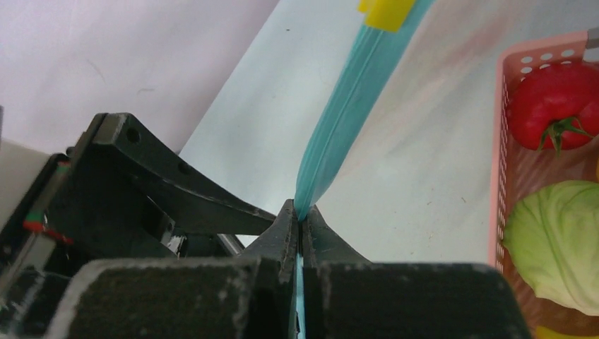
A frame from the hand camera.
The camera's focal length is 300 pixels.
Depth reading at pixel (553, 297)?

232mm.

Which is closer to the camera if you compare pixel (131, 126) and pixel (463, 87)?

Pixel (131, 126).

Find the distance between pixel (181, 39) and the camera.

635mm.

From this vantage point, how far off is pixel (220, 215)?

183mm.

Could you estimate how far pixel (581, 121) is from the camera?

259mm.

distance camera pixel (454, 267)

35mm.

